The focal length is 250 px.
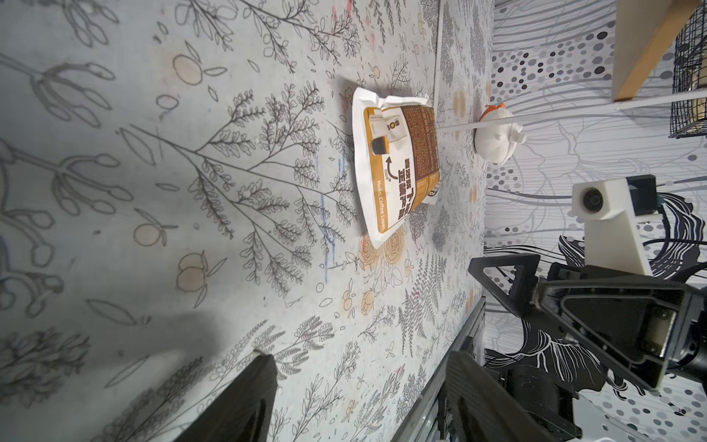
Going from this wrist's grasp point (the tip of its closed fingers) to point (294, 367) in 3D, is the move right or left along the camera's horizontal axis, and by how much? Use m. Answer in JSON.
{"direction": "left", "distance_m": 0.034}

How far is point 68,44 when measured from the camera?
65mm

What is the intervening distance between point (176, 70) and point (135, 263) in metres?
0.061

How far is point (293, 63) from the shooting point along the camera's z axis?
0.125 metres

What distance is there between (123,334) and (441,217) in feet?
1.057

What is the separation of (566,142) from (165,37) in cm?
76.2

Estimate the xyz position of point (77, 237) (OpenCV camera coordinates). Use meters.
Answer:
(-0.077, 0.004, 0.068)

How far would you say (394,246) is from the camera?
0.739 ft

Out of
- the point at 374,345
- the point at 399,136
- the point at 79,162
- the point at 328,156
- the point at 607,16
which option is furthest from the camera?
the point at 607,16

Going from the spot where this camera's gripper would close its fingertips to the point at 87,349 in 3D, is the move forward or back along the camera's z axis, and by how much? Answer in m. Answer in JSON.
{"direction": "back", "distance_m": 0.025}

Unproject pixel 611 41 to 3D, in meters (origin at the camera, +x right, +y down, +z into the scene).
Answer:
(0.546, -0.366, 0.535)

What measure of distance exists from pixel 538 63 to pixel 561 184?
0.283 m

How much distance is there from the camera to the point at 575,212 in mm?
232

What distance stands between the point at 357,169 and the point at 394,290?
11.8 cm

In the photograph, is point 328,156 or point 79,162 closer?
point 79,162

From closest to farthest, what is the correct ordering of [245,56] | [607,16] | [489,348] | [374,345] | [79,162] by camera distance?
[79,162], [245,56], [374,345], [607,16], [489,348]

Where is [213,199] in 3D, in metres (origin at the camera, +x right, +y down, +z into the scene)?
(-0.056, -0.008, 0.096)

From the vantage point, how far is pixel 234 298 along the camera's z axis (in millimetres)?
105

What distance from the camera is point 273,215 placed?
0.391ft

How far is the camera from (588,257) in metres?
0.231

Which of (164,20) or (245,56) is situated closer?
(164,20)

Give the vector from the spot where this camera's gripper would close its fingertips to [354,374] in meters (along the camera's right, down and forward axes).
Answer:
(-0.002, 0.054, 0.088)

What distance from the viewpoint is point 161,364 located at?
0.085 m

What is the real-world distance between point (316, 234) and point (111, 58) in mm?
99

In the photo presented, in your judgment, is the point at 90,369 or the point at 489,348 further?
the point at 489,348

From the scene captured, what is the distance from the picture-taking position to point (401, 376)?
0.252 meters

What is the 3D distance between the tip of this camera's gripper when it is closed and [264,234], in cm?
6.6
